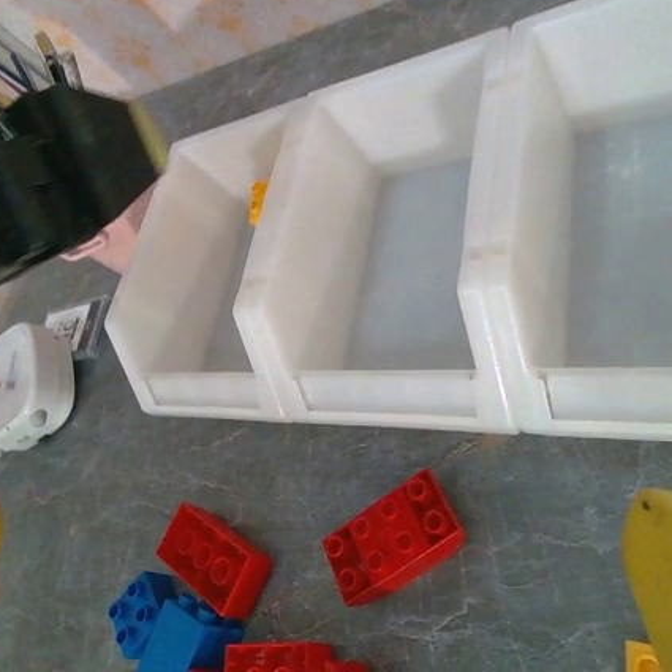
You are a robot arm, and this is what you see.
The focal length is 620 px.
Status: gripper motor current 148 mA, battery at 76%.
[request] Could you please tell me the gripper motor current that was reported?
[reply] 148 mA
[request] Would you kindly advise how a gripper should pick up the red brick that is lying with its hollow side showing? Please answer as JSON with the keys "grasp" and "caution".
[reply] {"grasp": "Close the jaws gently across two opposite outer walls of the brick", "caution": "Avoid bumping the blue bricks beside it"}
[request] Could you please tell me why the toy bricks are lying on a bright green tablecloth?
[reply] They aren't on a bright green tablecloth; they're lying on a dark grey, stone-like surface.
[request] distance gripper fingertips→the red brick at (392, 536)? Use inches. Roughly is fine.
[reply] 8
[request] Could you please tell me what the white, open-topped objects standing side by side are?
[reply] Plastic storage bins
